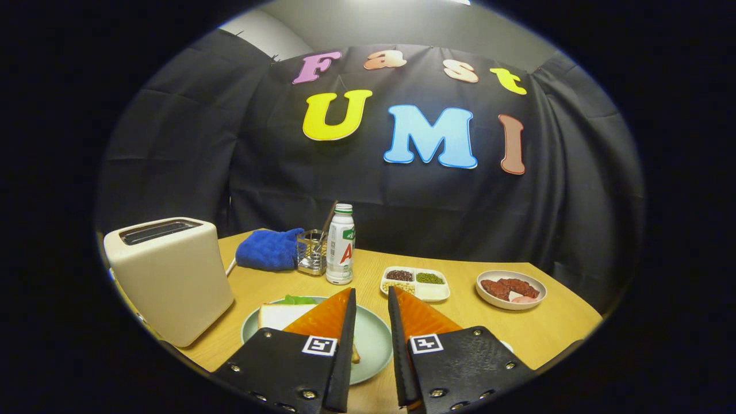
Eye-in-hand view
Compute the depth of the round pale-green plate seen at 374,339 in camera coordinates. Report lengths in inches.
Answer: Depth: 8.6in.
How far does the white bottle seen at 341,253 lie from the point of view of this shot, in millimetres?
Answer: 403mm.
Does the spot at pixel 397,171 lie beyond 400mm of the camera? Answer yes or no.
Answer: yes
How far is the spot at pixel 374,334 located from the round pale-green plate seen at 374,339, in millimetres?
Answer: It's about 11mm.
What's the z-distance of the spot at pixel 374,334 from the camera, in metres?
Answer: It's 0.230m away.
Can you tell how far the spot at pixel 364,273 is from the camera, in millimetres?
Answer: 484mm, roughly.
